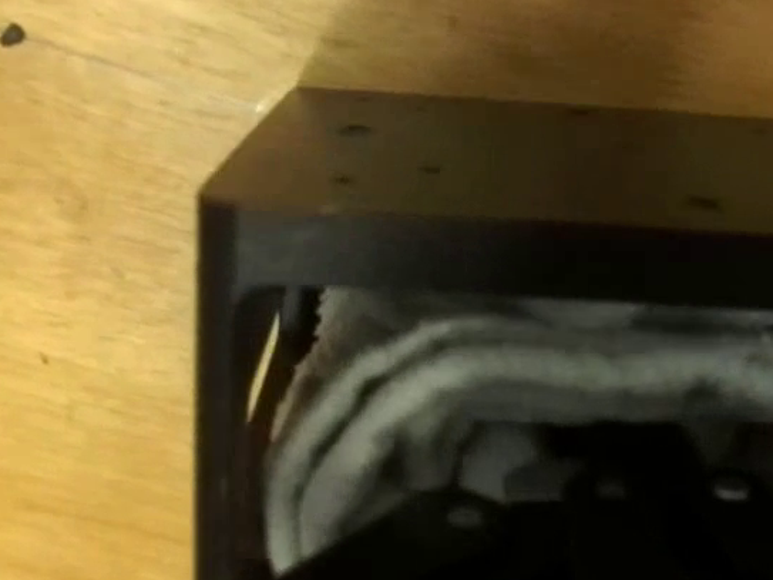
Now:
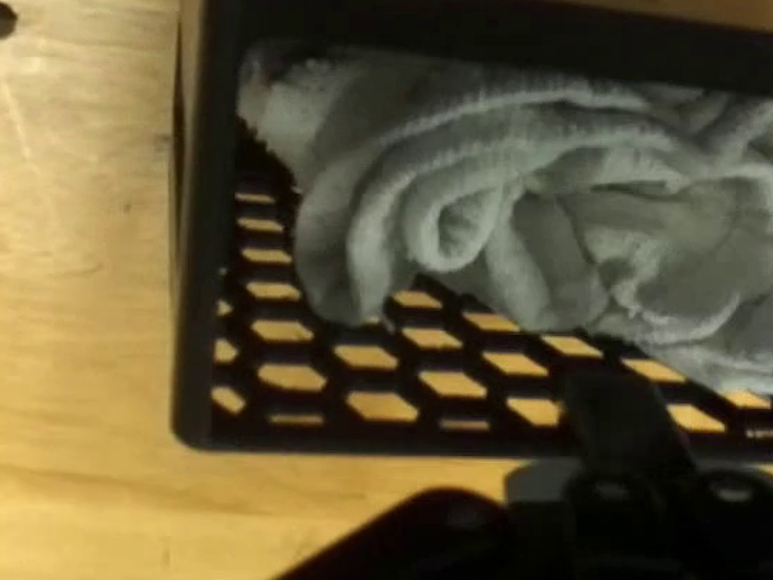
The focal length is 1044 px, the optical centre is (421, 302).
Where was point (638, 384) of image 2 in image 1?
moved
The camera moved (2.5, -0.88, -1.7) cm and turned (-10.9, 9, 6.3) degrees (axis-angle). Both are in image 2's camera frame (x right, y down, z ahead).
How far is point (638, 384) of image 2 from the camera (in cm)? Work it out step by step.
Match in image 1: it moved, so can't triangulate
Estimated depth ≈ 16.4 cm
